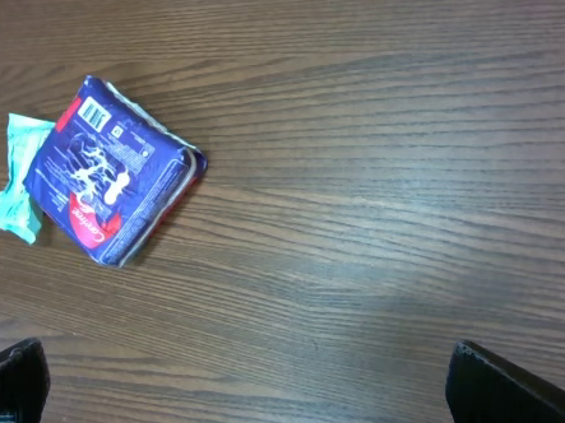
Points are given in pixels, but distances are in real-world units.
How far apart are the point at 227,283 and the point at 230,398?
97 millimetres

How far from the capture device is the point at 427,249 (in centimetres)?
32.3

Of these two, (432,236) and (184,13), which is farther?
(184,13)

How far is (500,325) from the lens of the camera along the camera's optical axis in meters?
0.305

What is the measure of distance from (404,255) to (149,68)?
0.984ft

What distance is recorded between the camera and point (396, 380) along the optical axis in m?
0.319

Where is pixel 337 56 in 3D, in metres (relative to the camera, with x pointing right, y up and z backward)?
(0.046, 0.132, -0.357)

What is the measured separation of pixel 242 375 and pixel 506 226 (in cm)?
23.6

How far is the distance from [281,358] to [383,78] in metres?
0.245

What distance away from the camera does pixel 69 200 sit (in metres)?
0.344

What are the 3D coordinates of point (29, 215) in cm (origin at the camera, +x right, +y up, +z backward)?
(-25.2, -0.4, -39.1)

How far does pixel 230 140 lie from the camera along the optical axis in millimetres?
375

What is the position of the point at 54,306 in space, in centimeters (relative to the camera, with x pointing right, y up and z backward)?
(-23.6, -9.8, -40.7)

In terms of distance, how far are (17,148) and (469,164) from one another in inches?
16.74

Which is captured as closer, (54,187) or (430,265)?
(430,265)

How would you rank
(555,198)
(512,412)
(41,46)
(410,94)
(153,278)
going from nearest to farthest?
(512,412), (555,198), (410,94), (153,278), (41,46)

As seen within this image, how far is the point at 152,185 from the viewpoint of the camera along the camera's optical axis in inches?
12.71

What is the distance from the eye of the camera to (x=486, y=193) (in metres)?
0.317

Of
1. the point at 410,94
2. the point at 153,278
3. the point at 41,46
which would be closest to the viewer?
the point at 410,94

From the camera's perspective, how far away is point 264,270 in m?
0.354

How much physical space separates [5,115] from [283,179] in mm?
348

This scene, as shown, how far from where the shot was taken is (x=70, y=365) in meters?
0.394

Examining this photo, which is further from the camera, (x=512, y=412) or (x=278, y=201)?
(x=278, y=201)
